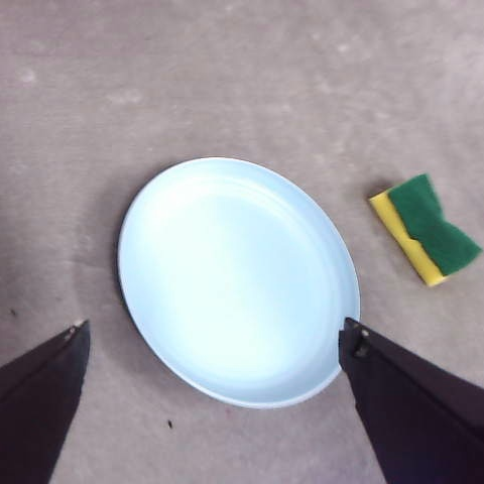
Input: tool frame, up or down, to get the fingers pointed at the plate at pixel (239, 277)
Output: down
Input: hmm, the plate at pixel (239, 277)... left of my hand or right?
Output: right
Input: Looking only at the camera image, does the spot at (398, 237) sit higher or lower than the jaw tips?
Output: higher
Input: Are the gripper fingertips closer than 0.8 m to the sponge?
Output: yes
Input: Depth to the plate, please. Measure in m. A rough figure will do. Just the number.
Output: 0.37
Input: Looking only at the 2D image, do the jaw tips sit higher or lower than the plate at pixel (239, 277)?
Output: lower
